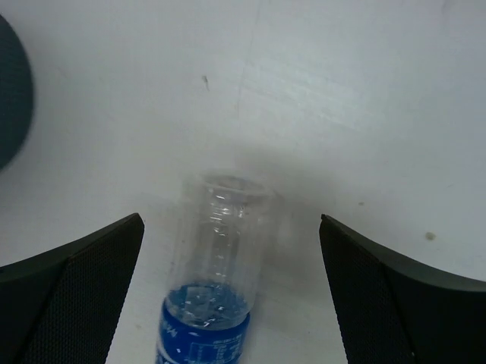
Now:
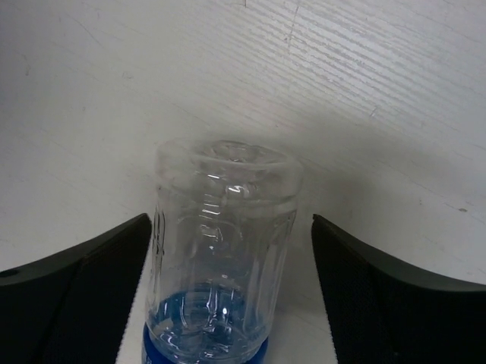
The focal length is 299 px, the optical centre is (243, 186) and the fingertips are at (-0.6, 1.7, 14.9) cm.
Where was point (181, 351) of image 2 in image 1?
[194, 316]
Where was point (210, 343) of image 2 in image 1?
[213, 311]
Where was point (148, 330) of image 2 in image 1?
[166, 306]
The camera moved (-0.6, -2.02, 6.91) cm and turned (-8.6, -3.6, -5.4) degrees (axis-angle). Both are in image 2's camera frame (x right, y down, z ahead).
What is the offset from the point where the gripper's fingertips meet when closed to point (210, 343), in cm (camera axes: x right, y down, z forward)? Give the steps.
Same point in image 1: (213, 311)
Lens distortion: small
With the camera's turn undone = (213, 311) rotated by (8.6, 3.6, 5.4) degrees = (224, 258)
Parallax in y = 258 - 343 = -85 px
Pixels from centre = 258 - 186 = 72 px
Depth = (focal length · move down - pixels from centre · move ahead) / parallax = (299 · (-2.02) - 72 · 6.91) / (-85) = (-603.98 - 497.52) / (-85) = -1101.5 / (-85) = 13.0 cm
Right of the camera = (x - centre x) · depth / focal length = (210 - 243) · 13.0 / 299 = -1.4 cm
Down from the camera = (y - centre y) · depth / focal length = (343 - 186) · 13.0 / 299 = 6.8 cm
Offset = (right, down, depth) - fingertips = (-1.4, 6.8, 13.0) - (-0.6, 1.7, 14.9) = (-0.8, 5.1, -1.9) cm
Would the fingertips close on that exact spot? no
